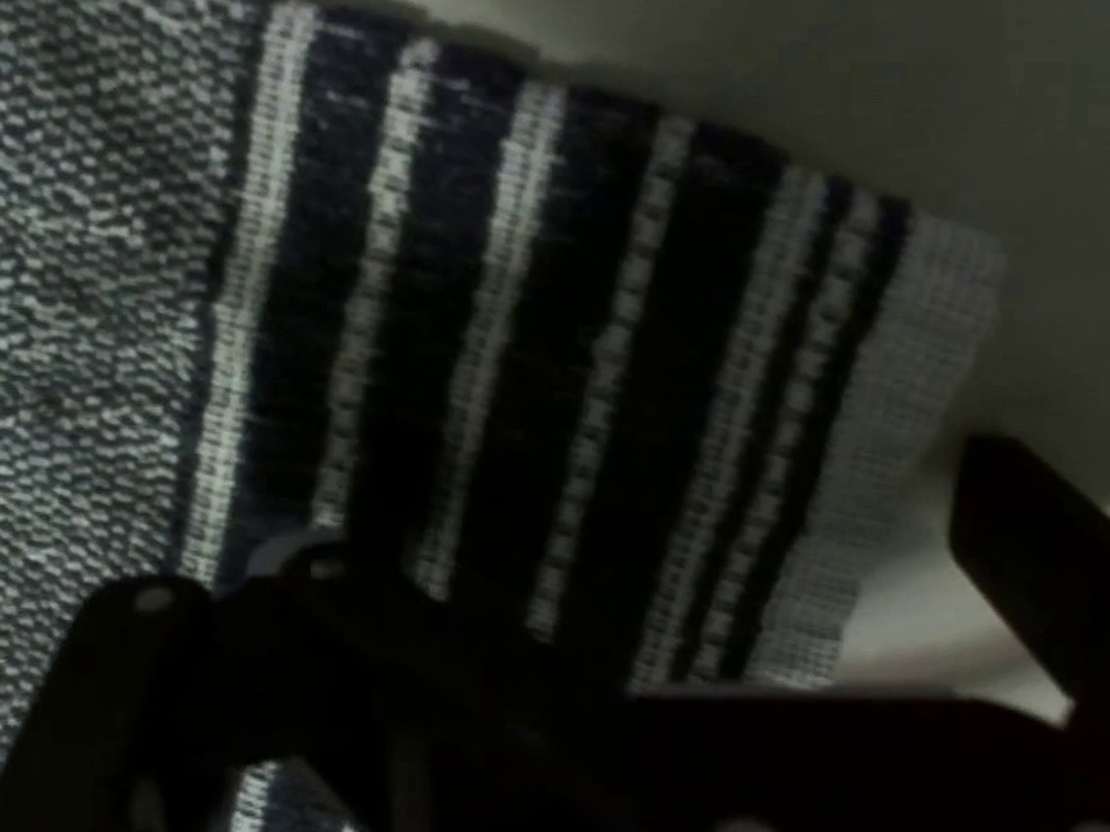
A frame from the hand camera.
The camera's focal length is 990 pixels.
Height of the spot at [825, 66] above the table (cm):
0
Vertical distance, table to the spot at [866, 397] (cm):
2
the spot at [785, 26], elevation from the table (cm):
0
